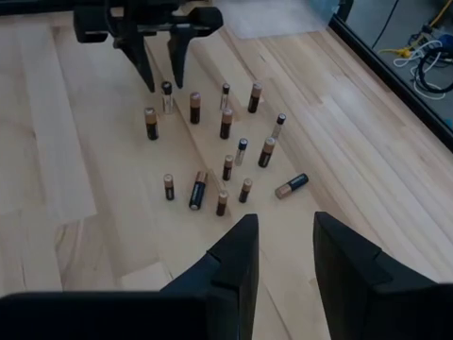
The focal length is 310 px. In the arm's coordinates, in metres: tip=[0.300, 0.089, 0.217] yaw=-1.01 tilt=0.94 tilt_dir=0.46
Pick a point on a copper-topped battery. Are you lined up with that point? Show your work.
Copper-topped battery: pixel (257, 88)
Spot straight below the gripper: (232, 318)
Offset right in the picture ≈ 0.022 m
Offset up in the picture ≈ 0.290 m
Picture right, in the arm's axes = (cos(yaw), sin(yaw)) = (cos(-1.01), sin(-1.01)) = (0.532, -0.847)
Picture up, in the arm's axes = (-sin(yaw), cos(yaw)) = (0.847, 0.532)
Move = offset right · picture right + offset up · picture up = 0.022 · (0.532, -0.847) + 0.290 · (0.847, 0.532) = (0.257, 0.136) m
Target = tip + move = (0.300, 0.089) + (0.257, 0.136) = (0.557, 0.225) m
Length of the move = √(0.257² + 0.136²) = 0.291 m
Lined up (within 0.02 m)? 0.291 ≥ 0.02, so no
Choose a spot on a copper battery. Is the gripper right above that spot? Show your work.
Copper battery: pixel (270, 142)
Spot straight below the gripper: (232, 318)
Offset right in the picture ≈ 0.037 m
Offset up in the picture ≈ 0.195 m
Picture right, in the arm's axes = (cos(yaw), sin(yaw)) = (cos(-1.01), sin(-1.01)) = (0.532, -0.847)
Picture up, in the arm's axes = (-sin(yaw), cos(yaw)) = (0.847, 0.532)
Move = offset right · picture right + offset up · picture up = 0.037 · (0.532, -0.847) + 0.195 · (0.847, 0.532) = (0.185, 0.072) m
Target = tip + move = (0.300, 0.089) + (0.185, 0.072) = (0.485, 0.161) m
Length of the move = √(0.185² + 0.072²) = 0.199 m
Lined up (within 0.02 m)? 0.199 ≥ 0.02, so no
